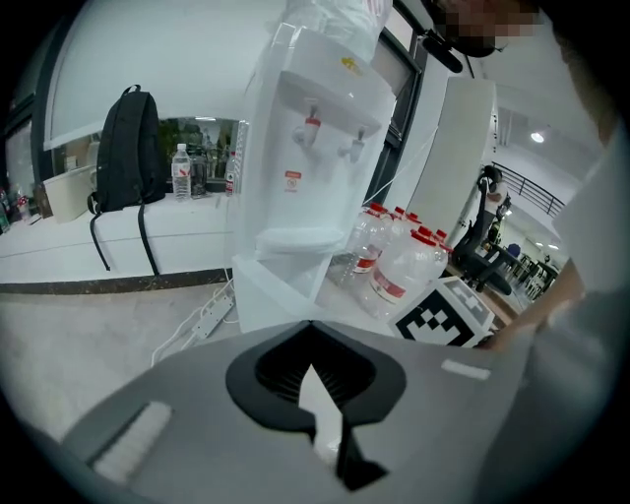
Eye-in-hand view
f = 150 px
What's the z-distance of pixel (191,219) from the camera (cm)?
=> 46.6
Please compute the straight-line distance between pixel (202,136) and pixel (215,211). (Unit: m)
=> 0.414
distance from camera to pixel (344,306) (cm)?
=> 77.4
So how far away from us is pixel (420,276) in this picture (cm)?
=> 56.6
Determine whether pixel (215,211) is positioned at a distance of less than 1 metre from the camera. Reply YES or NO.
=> YES
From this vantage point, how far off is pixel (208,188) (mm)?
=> 635
